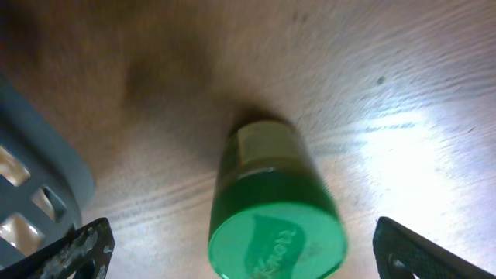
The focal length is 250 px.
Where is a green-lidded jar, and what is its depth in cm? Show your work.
Position in the image: (277, 239)
Endpoints: (214, 199), (331, 199)
Size in the image = 331 − 214 = 117 px
Real size ≈ 5.6 cm
Distance from the camera = focal length × real size / size in the image = 250 × 5.6 / 117 = 12.0 cm
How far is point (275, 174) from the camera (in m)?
0.119
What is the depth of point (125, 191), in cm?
20.7
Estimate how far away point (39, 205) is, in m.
0.142
